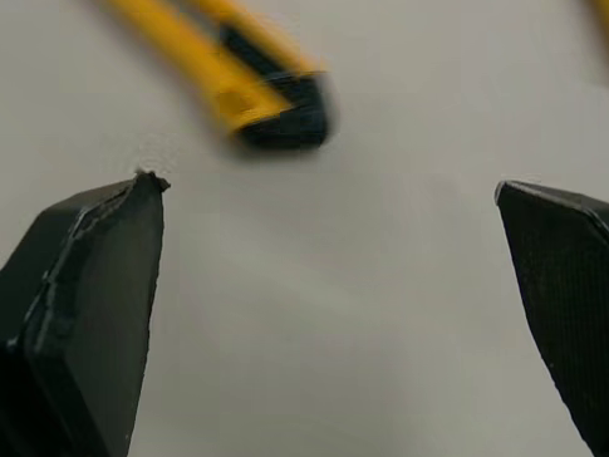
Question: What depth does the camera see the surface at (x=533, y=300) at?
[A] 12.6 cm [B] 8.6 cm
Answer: [B] 8.6 cm

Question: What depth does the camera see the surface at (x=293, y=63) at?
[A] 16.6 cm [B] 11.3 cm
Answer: [A] 16.6 cm

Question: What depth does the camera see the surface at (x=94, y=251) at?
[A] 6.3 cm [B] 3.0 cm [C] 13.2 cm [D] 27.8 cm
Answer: [A] 6.3 cm

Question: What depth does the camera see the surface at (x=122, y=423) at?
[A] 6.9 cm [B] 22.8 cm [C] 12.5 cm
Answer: [A] 6.9 cm

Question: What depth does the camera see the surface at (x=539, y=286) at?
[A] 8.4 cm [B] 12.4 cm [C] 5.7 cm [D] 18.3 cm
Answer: [A] 8.4 cm

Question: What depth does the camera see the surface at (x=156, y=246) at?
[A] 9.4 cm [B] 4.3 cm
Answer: [A] 9.4 cm

